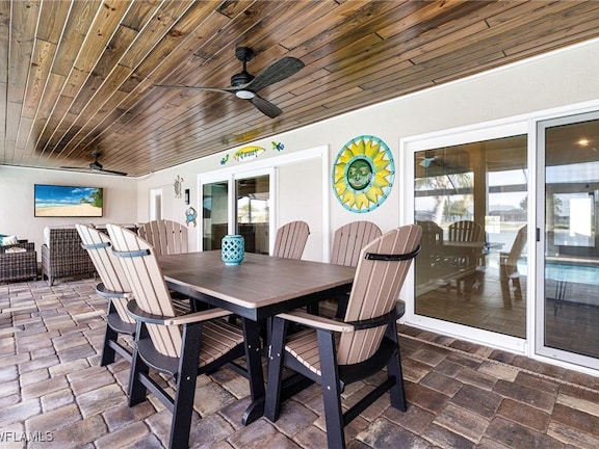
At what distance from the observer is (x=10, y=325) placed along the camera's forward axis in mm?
3438

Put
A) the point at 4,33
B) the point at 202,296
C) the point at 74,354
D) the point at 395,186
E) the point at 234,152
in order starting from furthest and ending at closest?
1. the point at 234,152
2. the point at 395,186
3. the point at 74,354
4. the point at 4,33
5. the point at 202,296

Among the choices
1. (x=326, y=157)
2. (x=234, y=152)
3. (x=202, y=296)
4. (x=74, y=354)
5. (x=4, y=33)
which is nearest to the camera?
(x=202, y=296)

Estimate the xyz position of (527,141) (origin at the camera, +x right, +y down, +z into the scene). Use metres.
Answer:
(1.92, -0.70, 2.53)

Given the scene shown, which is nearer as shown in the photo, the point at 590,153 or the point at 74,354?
the point at 590,153

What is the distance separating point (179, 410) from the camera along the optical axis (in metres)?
1.55

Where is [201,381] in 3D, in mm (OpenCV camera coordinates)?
(-699, 1128, 2259)

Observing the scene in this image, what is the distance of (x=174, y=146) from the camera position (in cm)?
537

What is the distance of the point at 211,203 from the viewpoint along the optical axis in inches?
255

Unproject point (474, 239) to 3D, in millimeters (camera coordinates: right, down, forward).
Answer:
(1679, 143, 2893)

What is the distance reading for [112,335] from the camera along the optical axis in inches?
99.6

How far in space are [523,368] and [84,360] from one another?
3506 mm

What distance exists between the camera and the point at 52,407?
1967 millimetres

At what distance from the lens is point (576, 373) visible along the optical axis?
2238 mm

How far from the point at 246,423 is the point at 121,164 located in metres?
7.03

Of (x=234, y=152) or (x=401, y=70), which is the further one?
(x=234, y=152)

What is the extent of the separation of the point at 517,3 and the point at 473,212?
1.68m

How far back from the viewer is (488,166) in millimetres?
2800

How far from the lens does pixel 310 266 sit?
2.53m

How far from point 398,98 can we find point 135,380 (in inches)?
133

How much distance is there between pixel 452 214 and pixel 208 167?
4.77 meters

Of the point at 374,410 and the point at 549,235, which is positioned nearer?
the point at 374,410

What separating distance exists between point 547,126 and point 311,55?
1975mm
